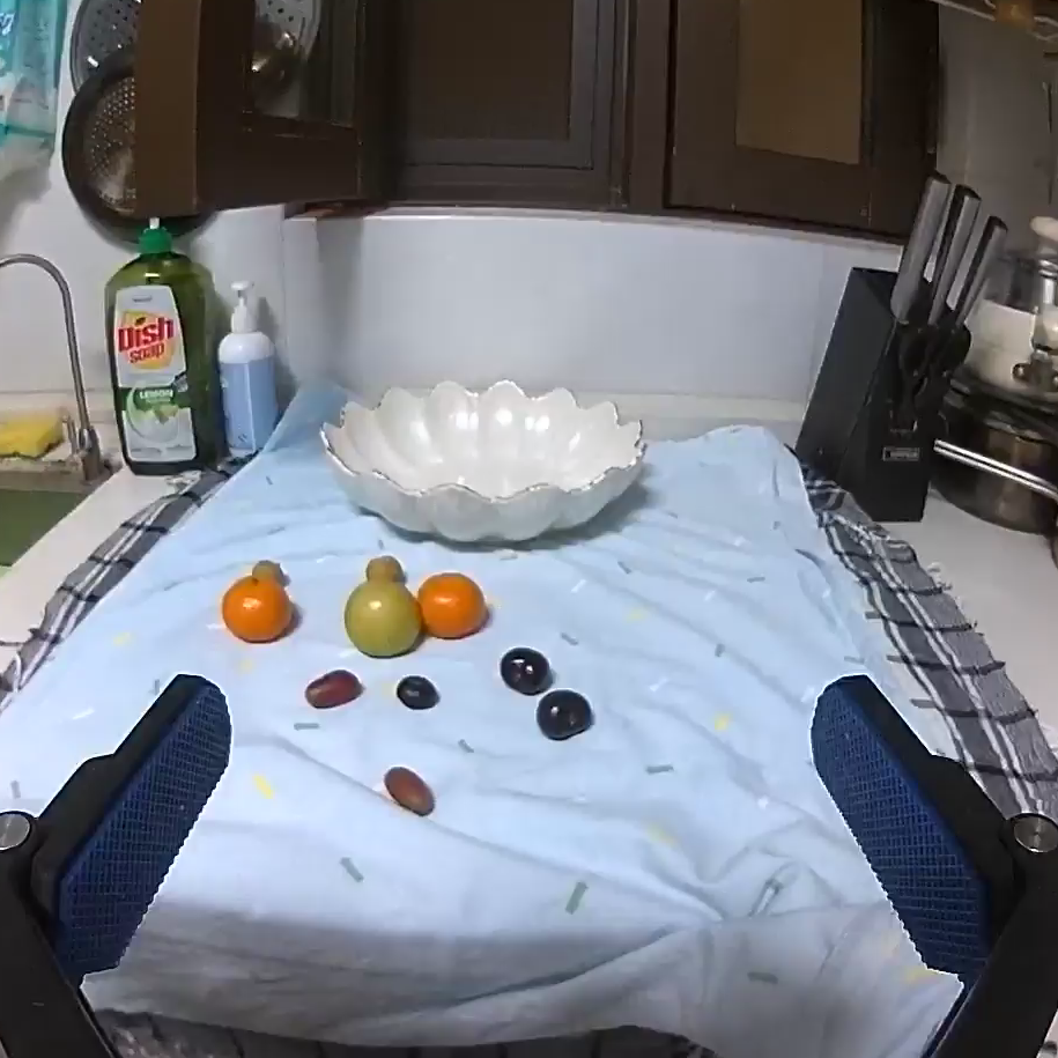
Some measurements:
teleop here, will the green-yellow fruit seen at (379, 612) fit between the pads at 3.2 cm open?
Nope
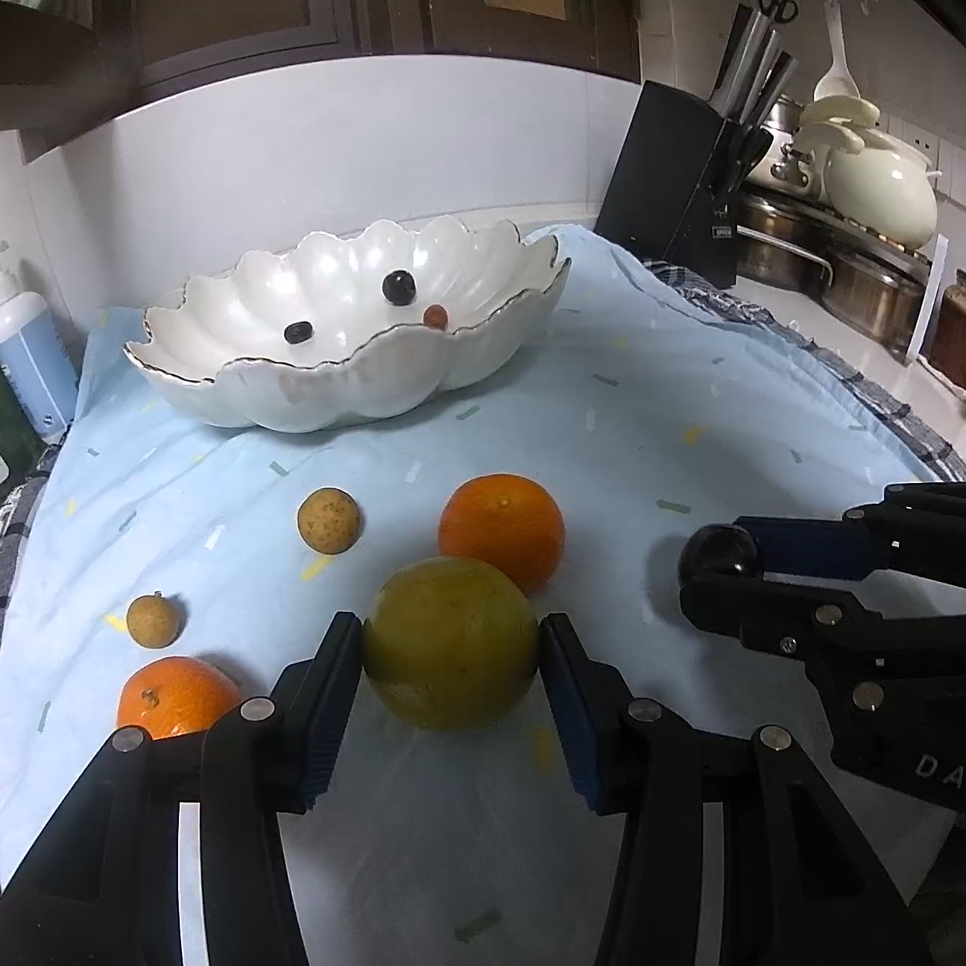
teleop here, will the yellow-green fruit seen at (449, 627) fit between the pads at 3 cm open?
Nope
